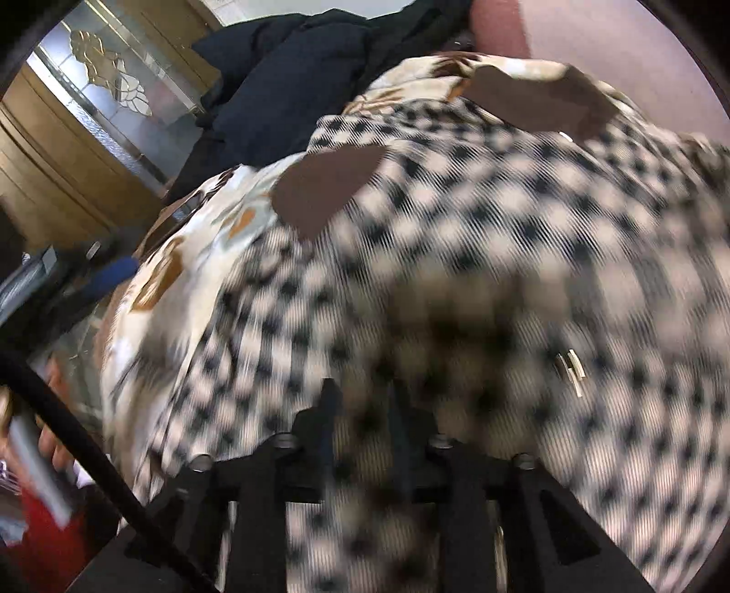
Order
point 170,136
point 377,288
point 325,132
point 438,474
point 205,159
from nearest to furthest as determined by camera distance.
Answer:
point 438,474 < point 377,288 < point 325,132 < point 205,159 < point 170,136

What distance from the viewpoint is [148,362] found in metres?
0.21

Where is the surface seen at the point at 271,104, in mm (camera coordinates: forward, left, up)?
(268, 113, 264)

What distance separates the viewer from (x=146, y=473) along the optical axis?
0.14 meters

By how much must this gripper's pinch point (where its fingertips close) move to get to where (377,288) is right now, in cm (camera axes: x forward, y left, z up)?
(0.9, -0.7, 4.8)

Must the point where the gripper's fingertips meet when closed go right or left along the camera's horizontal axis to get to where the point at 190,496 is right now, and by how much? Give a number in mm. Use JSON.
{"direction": "left", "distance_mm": 43}

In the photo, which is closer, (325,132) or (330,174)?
(330,174)

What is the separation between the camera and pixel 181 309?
0.21 meters

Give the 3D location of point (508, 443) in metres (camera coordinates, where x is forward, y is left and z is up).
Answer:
(0.087, -0.056, -0.050)

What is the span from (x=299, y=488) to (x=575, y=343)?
11.2 cm

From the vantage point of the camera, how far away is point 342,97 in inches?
11.14

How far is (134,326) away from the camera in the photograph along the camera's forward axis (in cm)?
26.3

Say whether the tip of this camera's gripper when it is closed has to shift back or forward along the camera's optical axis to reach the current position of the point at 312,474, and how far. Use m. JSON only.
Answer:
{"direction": "back", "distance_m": 0.063}

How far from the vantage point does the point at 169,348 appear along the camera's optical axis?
0.20m

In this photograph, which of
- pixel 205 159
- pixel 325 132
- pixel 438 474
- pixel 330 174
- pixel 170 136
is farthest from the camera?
pixel 170 136

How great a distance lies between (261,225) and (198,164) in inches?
15.78

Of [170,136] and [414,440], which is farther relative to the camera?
[170,136]

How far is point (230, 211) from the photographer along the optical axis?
259 millimetres

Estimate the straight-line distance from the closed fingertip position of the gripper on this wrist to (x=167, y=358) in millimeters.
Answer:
184

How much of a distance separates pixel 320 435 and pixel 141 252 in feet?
1.75

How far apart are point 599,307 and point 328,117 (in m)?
0.26

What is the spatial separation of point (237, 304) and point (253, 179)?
0.19m

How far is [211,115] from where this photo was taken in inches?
15.46

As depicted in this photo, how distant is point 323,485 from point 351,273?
108 millimetres

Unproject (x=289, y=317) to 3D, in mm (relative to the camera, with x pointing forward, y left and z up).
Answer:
(159, 42, -3)

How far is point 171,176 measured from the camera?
29.04 inches
